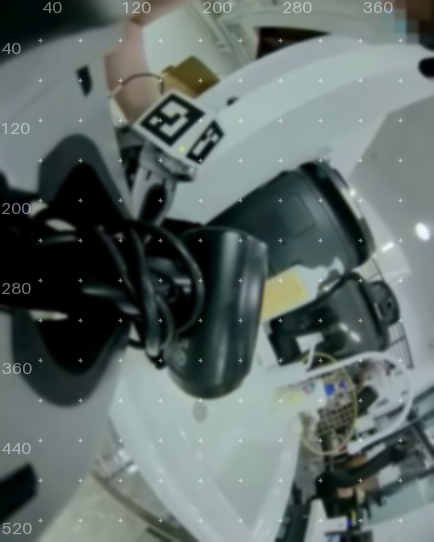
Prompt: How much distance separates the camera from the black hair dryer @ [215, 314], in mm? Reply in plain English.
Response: About 107 millimetres.

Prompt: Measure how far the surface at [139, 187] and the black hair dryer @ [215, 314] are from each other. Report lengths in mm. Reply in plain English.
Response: Looks like 162 millimetres.

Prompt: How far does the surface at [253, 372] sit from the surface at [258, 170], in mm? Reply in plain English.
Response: That's roughly 672 millimetres.

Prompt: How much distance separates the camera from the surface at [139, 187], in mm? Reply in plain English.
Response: I'd estimate 162 millimetres.

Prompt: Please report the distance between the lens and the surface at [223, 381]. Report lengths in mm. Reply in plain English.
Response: It's about 107 millimetres away.

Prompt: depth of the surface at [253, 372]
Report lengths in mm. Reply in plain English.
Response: That's 413 millimetres.

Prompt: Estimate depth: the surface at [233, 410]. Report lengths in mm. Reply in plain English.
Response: Its depth is about 392 millimetres.

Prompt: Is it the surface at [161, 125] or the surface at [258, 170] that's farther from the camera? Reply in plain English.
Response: The farther one is the surface at [258, 170].

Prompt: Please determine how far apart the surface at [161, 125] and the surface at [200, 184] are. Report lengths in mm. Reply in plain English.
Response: Roughly 424 millimetres.

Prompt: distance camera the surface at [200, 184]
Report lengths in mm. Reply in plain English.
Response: 519 millimetres.

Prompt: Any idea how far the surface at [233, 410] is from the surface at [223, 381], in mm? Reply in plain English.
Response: The distance is about 438 millimetres.

